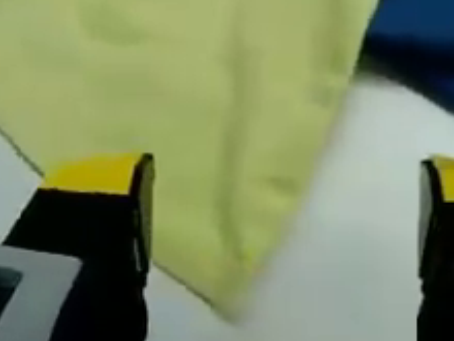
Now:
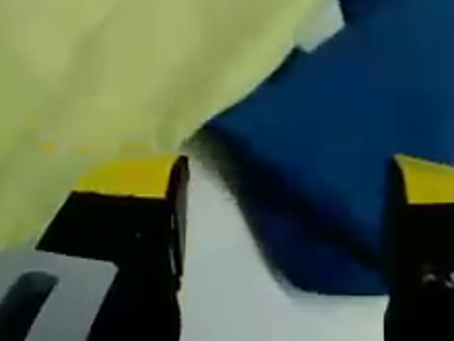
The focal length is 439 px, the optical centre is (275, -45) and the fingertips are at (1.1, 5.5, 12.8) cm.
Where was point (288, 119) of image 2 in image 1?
[421, 10]
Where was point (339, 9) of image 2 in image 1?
out of view
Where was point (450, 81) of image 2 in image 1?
out of view
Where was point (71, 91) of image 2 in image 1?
[241, 99]
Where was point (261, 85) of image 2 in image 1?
out of view
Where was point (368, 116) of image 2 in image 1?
out of view
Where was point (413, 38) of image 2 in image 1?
out of view
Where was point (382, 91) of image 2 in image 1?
out of view
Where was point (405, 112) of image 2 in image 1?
out of view
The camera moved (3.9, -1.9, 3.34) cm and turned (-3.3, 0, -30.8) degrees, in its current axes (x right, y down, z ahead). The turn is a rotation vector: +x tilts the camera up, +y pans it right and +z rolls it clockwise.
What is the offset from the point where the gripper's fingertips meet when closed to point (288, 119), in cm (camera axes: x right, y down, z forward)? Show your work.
In image 1: (421, 10)
Lens distortion: small
With the camera's turn undone = (421, 10) rotated by (3.3, 0, 30.8) degrees = (378, 52)
Disparity in x = 378 - 288 = 90 px
Pixels from centre = 378 - 275 = 103 px
Depth = (focal length · move right - pixels from centre · move ahead) / disparity = (439 · 3.9 - 103 · 3.34) / 90 = (1712.1 - 344.02) / 90 = 1368.08 / 90 = 15.2 cm
Right of the camera ≈ 0.5 cm
Down from the camera ≈ 5.9 cm
Offset = (right, down, depth) - fingertips = (0.5, 5.9, 15.2) - (1.1, 5.5, 12.8) = (-0.6, 0.4, 2.4) cm
Between the fingers? no
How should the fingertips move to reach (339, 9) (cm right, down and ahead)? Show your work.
In image 1: out of view, so can't triangulate
Depth by eye ≈ 21.0 cm
Right of the camera = (x - centre x) · depth / focal length = (339 - 275) · 21.0 / 439 = 3.1 cm
Down from the camera = (y - centre y) · depth / focal length = (9 - (-45)) · 21.0 / 439 = 2.6 cm
Offset = (right, down, depth) - fingertips = (3.1, 2.6, 21.0) - (1.1, 5.5, 12.8) = (2.0, -2.9, 8.2) cm
Between the fingers? no
